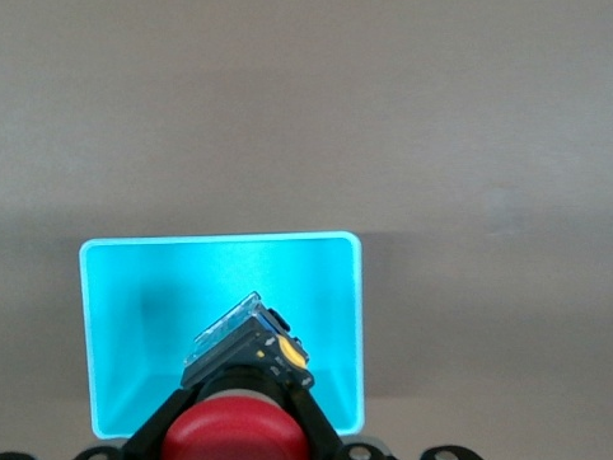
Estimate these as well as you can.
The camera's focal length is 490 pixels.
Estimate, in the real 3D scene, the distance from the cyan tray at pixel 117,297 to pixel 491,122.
25.1cm
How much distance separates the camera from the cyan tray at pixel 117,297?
27.7cm
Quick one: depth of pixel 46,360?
31.5cm
